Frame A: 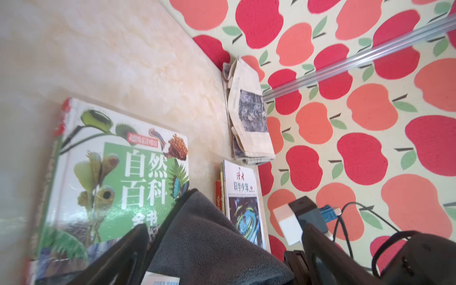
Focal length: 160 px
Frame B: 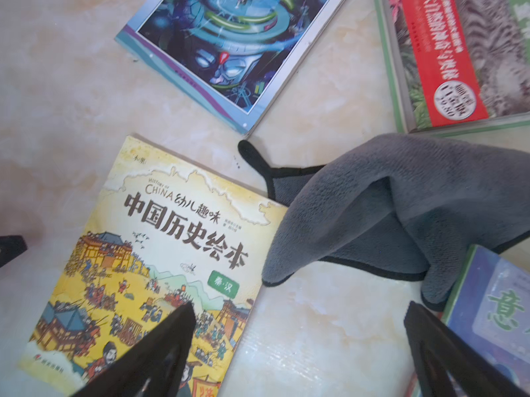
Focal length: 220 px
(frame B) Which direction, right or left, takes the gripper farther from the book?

right

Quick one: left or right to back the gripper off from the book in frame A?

right

